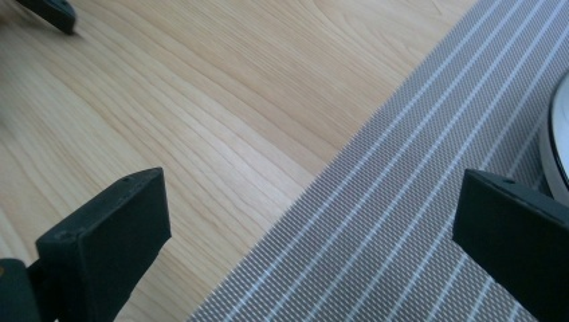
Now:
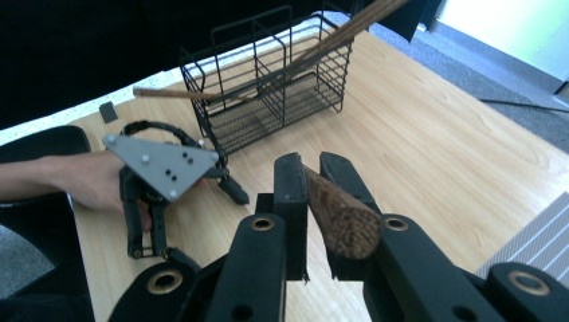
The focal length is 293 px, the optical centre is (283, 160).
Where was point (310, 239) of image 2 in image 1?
[191, 52]
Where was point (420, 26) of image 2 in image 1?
out of view
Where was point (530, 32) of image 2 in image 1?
out of view
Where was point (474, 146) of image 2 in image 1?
out of view
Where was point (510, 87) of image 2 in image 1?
out of view
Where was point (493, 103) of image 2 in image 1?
out of view
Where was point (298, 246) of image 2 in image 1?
on the gripper
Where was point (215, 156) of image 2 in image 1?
out of view
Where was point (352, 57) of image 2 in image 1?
out of view
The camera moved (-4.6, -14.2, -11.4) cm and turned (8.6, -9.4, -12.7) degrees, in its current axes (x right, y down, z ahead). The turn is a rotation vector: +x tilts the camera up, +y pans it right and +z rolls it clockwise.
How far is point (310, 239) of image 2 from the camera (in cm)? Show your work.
Match in image 1: (191, 52)
Lens distortion: small
With the camera's turn undone = (191, 52) rotated by (-8.6, 9.4, 12.7) degrees = (263, 91)
Parallax in y = 91 - 239 = -148 px
Pixels from centre = 91 - 160 = -69 px
Depth = (focal length × move down - pixels from centre × move ahead) / parallax = (293 × (-14.2) - (-69) × (-11.4)) / (-148) = (-4160.6 - 786.6) / (-148) = -4947.2 / (-148) = 33.4 cm
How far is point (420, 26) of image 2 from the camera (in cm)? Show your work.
Match in image 1: out of view, so can't triangulate
Estimated depth ≈ 184.4 cm
